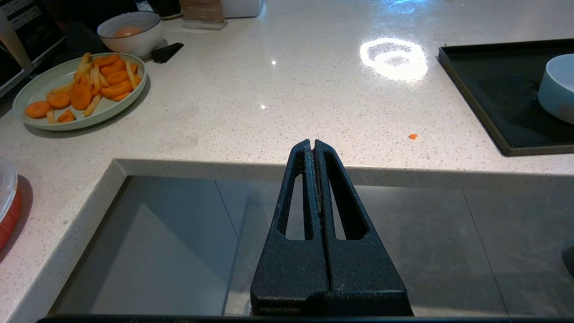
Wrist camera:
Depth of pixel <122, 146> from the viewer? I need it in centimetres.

Close to 39.6 centimetres.

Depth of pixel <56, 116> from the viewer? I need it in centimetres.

Close to 44.1 centimetres.

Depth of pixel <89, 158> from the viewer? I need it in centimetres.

Close to 38.6 centimetres.

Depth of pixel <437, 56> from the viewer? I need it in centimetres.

Close to 49.9 centimetres.

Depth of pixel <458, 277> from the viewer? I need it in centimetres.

Close to 99.1 centimetres.

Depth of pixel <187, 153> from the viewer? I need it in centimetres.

Close to 38.1 centimetres.

